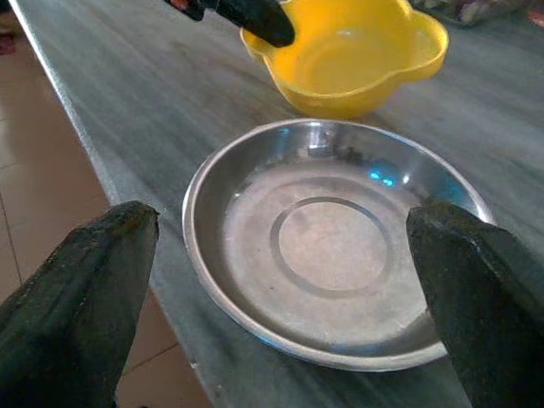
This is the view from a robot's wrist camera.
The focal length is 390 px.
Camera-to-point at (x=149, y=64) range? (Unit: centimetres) 35.6 cm
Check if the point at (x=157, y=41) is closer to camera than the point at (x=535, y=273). no
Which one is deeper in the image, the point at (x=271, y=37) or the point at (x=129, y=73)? the point at (x=129, y=73)
